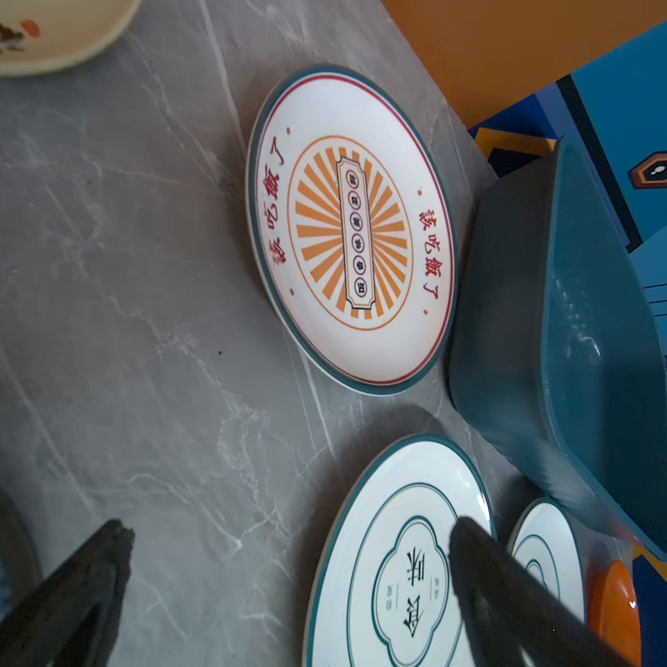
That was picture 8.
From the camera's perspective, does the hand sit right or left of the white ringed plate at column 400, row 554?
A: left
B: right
A: left
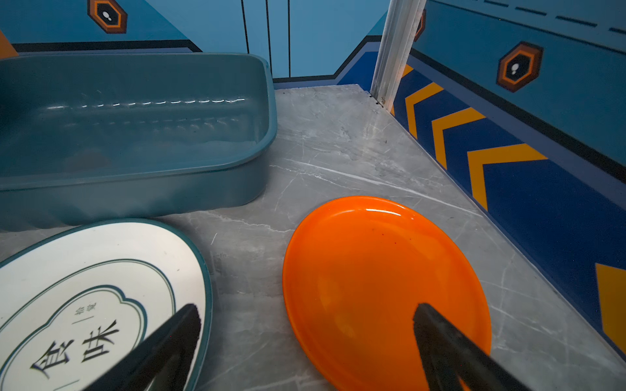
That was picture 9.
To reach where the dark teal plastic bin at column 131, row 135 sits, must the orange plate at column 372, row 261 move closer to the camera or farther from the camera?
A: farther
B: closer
A: farther
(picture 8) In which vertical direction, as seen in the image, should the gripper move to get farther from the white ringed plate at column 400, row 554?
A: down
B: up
B: up
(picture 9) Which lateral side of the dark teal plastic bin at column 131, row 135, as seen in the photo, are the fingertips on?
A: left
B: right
B: right
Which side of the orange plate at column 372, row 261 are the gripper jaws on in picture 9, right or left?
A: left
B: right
A: left
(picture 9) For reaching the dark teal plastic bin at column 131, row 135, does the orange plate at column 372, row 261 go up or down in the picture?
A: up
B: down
A: up
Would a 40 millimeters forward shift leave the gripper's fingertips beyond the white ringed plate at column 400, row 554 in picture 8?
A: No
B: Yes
A: No
